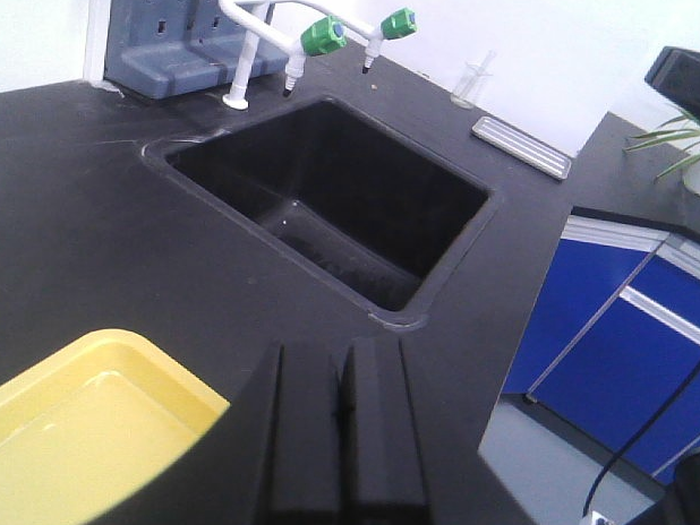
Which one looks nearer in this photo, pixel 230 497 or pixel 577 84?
pixel 230 497

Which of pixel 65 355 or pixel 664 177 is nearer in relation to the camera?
pixel 65 355

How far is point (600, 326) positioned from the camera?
153.5 centimetres

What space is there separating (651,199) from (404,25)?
0.832 m

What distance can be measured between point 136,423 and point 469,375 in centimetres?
36.7

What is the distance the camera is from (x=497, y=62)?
53.74 inches

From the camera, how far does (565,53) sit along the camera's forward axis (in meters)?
1.291

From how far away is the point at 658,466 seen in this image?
1.635 metres

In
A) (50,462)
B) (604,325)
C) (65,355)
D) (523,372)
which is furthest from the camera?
(523,372)

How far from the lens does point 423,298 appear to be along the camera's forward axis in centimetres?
73.0

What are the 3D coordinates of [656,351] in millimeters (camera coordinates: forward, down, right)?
(1491, 230, 795)

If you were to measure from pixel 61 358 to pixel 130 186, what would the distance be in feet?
0.985

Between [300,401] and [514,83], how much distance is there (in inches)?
55.61

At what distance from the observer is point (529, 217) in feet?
3.400

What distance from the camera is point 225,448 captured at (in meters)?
0.084

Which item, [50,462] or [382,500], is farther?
[50,462]

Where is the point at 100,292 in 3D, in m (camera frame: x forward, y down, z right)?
(0.541, 0.029, -0.243)

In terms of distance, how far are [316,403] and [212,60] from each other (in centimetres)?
94.7

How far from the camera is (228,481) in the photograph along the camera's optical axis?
0.251 feet

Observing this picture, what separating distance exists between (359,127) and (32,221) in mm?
688

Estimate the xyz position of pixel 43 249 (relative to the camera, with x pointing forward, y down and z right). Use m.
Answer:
(0.556, -0.013, -0.307)

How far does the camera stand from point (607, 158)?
1.476m

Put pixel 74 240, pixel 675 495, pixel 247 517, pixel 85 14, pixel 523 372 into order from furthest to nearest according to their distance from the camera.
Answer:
pixel 523 372
pixel 85 14
pixel 74 240
pixel 675 495
pixel 247 517
